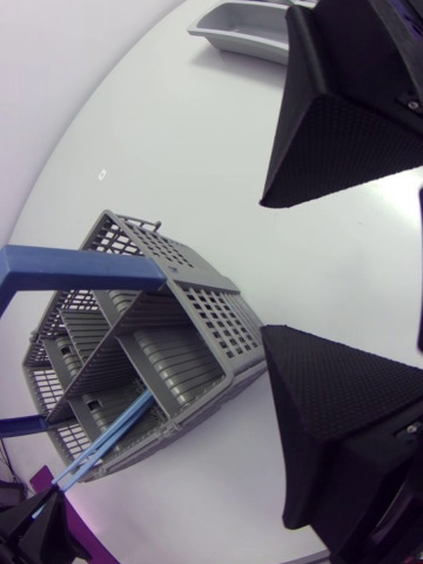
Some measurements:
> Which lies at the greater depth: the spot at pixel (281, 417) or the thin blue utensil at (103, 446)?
The thin blue utensil at (103, 446).
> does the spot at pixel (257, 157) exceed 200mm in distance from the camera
Yes.
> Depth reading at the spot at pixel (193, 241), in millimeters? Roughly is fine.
~286mm.
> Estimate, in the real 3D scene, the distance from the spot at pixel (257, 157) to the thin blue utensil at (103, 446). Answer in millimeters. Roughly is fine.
~313mm.
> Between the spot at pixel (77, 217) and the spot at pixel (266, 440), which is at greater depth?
The spot at pixel (77, 217).
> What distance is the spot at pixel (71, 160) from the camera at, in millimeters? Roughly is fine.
~446mm.
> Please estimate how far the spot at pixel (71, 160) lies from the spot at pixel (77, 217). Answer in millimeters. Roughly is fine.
~156mm.
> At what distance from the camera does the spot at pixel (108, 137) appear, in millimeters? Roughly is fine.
~390mm.
